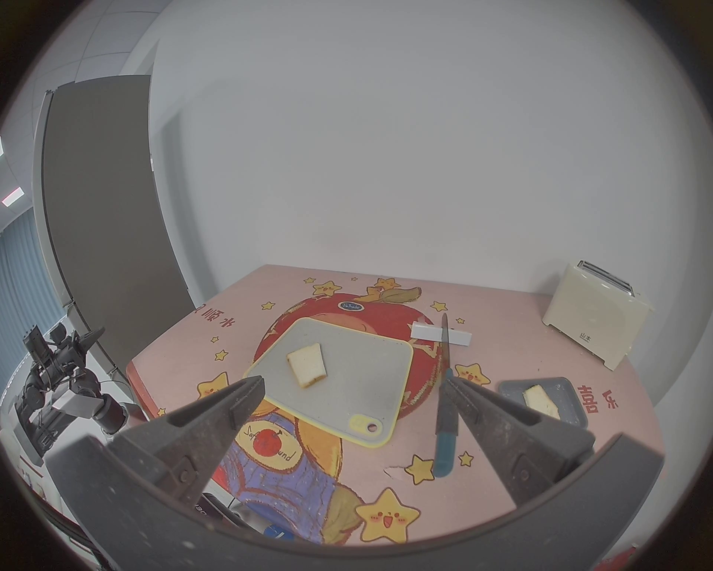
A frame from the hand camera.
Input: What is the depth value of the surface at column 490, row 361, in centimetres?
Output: The distance from the camera to the surface at column 490, row 361 is 29.5 centimetres.
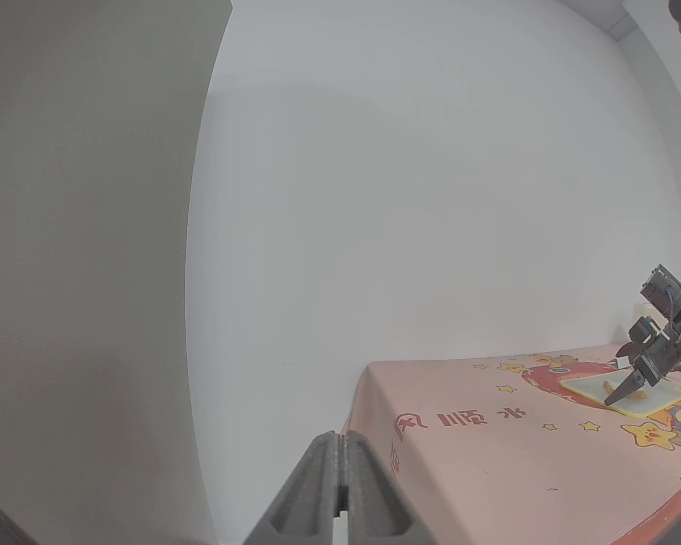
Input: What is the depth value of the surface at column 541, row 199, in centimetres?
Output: The distance from the camera to the surface at column 541, row 199 is 70.2 centimetres.
